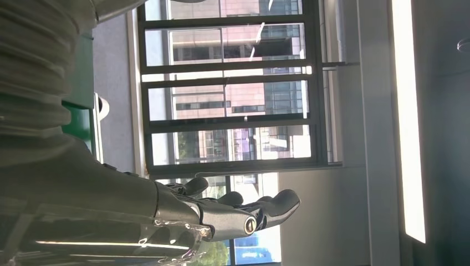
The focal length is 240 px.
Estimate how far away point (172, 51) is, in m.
2.183
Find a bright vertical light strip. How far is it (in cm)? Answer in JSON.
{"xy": [409, 122], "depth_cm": 124.3}
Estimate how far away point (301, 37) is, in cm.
210.9
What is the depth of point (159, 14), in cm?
216.0
